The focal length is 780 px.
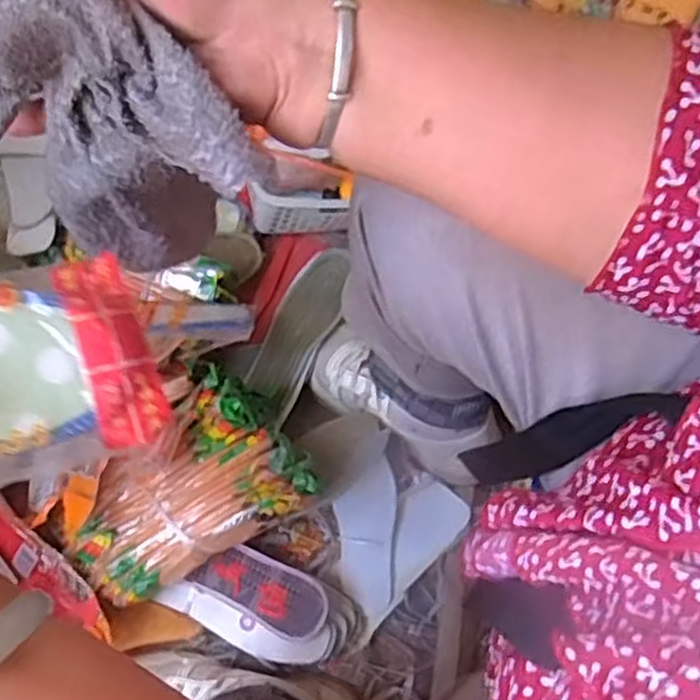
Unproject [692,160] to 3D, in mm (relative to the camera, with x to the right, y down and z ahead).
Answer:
(124, -68, 324)

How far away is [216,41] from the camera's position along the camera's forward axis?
0.324 metres

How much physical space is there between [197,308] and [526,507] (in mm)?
489

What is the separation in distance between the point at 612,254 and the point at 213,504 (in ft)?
1.434

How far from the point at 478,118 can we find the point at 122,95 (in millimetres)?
144

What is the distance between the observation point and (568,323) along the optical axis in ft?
1.347

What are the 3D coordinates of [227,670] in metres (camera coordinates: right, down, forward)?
(-0.118, 0.307, 0.707)

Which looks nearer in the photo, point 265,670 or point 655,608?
point 655,608

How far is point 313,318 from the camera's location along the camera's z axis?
82.5cm

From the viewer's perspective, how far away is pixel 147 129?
0.328m

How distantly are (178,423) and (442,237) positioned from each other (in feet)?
1.138

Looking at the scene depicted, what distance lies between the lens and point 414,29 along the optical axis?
319 mm

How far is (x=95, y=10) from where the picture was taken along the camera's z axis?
30.4cm

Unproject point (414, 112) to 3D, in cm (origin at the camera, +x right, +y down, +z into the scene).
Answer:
(2.2, -9.0, 32.3)

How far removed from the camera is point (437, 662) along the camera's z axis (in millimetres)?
768

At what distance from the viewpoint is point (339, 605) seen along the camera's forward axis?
0.751 m

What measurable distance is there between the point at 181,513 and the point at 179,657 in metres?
0.155

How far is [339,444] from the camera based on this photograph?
764 millimetres

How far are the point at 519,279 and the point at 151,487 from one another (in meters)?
0.418
